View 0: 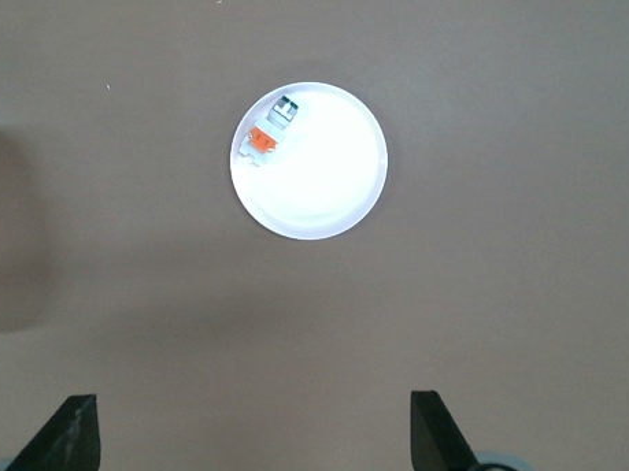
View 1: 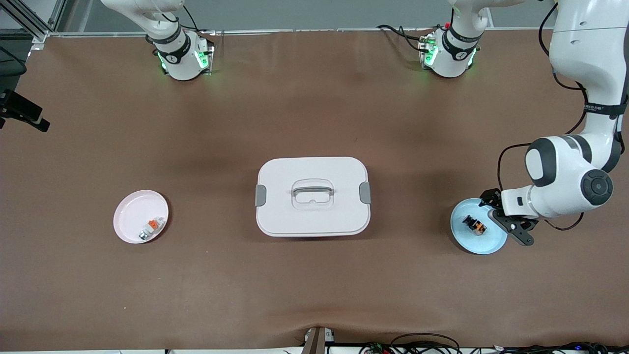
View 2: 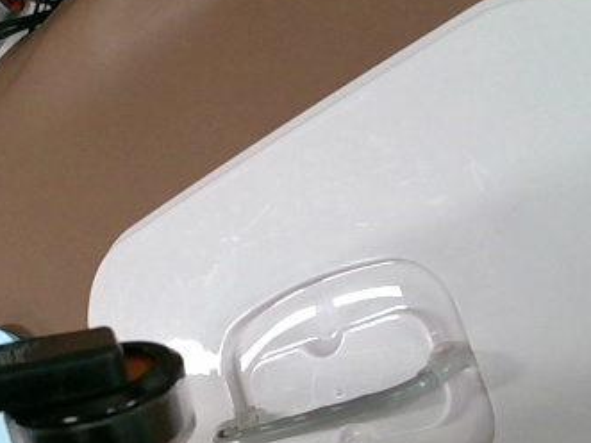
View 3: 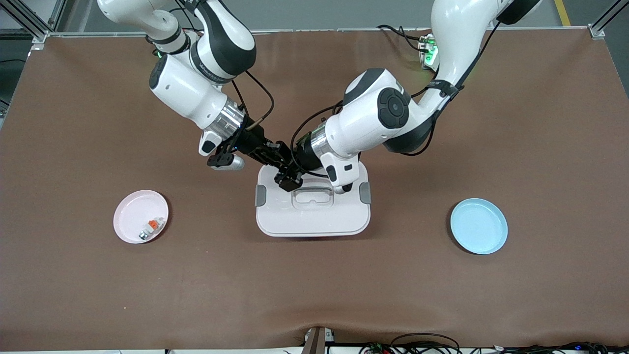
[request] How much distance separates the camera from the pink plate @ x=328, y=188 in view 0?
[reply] About 63.8 centimeters
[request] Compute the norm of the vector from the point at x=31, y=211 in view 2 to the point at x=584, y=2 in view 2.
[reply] About 59.6 centimeters
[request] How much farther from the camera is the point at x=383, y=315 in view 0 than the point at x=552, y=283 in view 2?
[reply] 41.7 centimeters
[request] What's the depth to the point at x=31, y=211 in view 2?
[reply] About 70.7 centimeters
